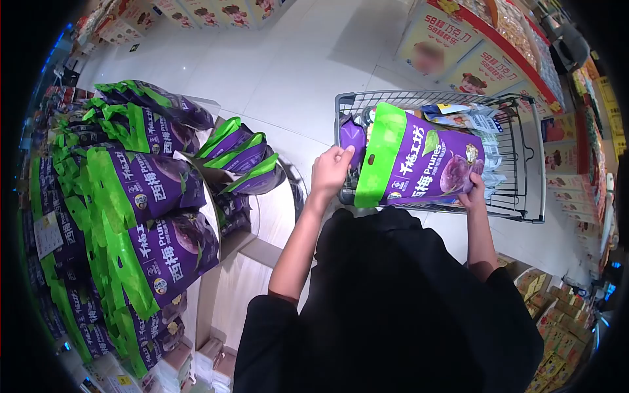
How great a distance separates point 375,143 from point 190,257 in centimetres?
42.1

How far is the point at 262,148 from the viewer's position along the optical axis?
23.16 inches

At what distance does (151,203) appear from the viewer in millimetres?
261

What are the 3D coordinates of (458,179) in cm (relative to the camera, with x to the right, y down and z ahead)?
(28.2, -4.3, 35.4)

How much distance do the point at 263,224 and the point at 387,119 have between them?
25.67 inches

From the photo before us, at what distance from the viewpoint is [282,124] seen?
126.4cm

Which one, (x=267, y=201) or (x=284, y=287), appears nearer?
(x=284, y=287)

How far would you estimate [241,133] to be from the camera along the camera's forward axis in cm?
57.5

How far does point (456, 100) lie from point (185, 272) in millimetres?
954

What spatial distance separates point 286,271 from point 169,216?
0.265 meters

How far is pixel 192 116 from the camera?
17.70 inches

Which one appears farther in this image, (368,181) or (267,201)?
(267,201)

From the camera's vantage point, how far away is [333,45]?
46.59 inches

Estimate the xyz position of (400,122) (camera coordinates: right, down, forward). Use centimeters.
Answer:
(12.2, -12.4, 28.7)

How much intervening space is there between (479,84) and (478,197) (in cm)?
122.7

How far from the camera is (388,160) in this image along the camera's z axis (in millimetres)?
334

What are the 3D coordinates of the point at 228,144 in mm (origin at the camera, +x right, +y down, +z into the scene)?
(-301, -175, 568)

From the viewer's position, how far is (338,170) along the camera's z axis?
0.385m

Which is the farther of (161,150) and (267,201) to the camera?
(267,201)

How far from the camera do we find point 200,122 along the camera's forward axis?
50.8 centimetres

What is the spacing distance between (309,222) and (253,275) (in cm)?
36.7
